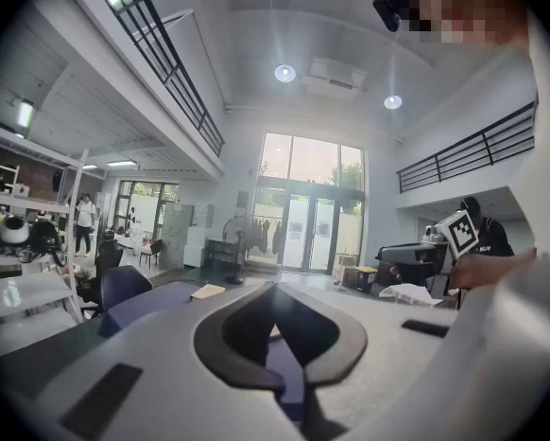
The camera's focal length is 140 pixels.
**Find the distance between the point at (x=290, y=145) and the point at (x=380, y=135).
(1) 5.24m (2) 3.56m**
2

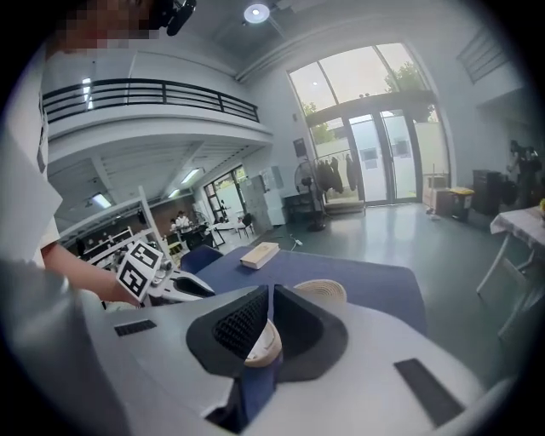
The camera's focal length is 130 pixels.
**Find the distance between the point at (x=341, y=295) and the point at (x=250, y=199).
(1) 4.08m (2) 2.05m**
1

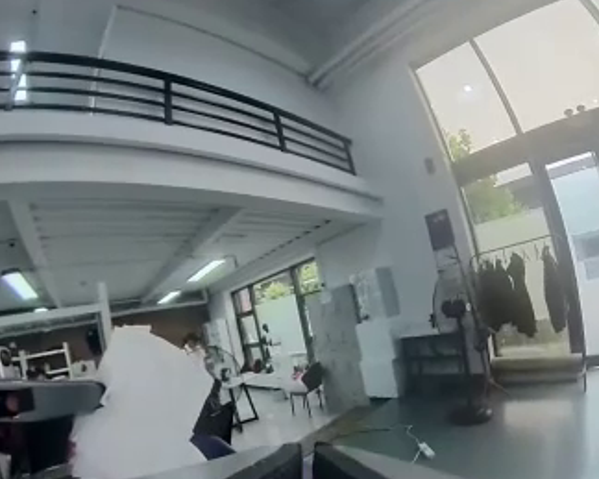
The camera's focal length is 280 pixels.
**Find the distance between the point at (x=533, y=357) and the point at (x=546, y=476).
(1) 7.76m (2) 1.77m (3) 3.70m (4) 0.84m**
2

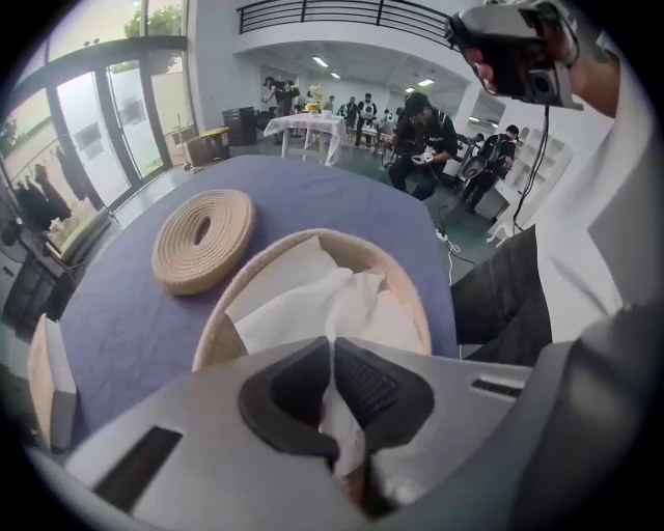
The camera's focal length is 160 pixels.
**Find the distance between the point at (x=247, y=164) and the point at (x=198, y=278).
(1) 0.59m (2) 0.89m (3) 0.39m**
3

